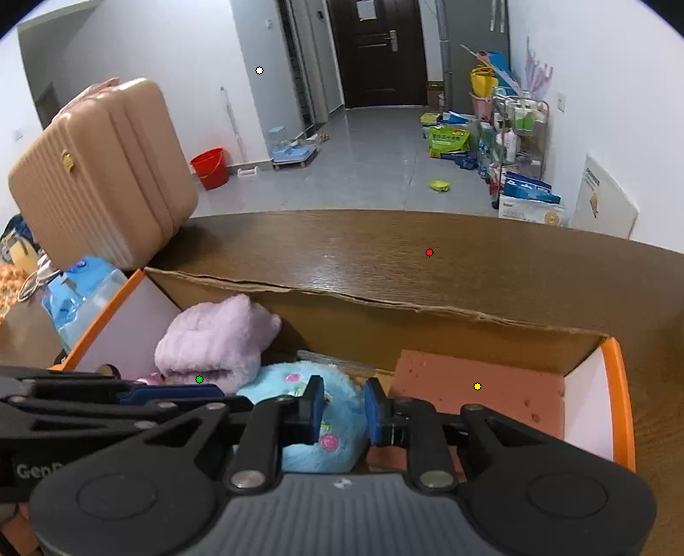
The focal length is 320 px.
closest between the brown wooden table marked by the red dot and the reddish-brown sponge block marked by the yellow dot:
reddish-brown sponge block
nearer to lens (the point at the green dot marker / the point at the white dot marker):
point at the green dot marker
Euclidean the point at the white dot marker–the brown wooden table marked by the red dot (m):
2.7
